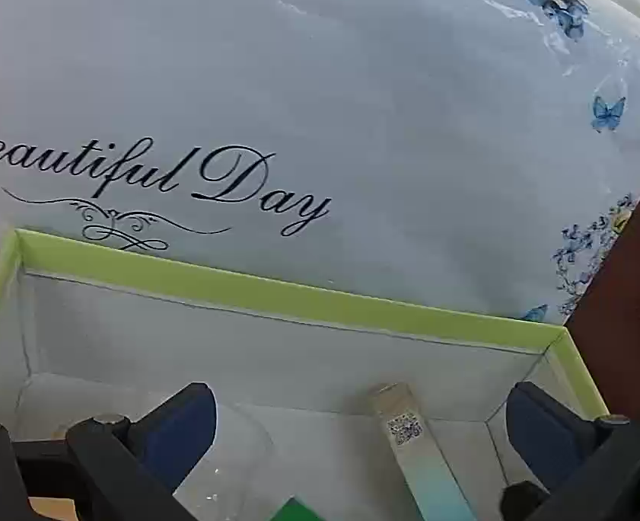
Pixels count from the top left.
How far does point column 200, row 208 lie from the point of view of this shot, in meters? 0.223 m
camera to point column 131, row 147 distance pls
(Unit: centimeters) 20.3 cm
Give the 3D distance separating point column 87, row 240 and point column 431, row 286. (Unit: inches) 6.2 in
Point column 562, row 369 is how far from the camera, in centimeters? 27.7 cm
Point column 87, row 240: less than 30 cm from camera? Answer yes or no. yes
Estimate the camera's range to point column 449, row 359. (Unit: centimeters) 28.4 cm
